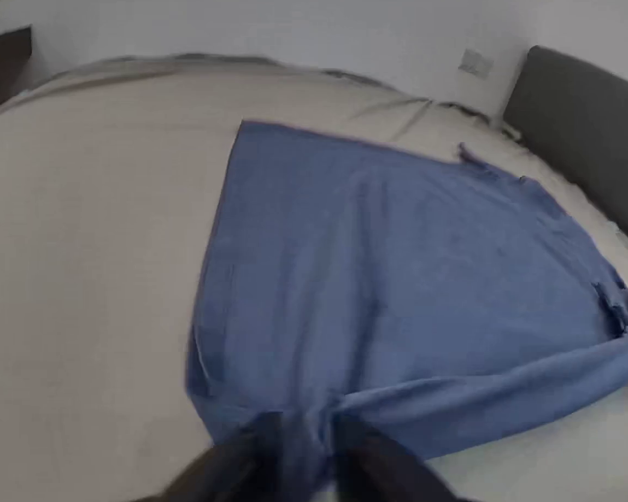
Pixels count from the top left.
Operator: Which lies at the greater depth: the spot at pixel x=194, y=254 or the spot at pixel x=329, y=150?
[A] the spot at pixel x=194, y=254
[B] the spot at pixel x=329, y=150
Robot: B
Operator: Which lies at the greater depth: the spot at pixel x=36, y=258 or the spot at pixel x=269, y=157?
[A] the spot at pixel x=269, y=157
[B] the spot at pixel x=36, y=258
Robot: A
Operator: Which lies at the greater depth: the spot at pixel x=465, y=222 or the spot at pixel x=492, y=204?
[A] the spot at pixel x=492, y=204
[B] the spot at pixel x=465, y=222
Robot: A
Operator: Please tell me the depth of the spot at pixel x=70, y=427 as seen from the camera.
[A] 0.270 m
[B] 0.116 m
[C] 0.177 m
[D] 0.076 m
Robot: B
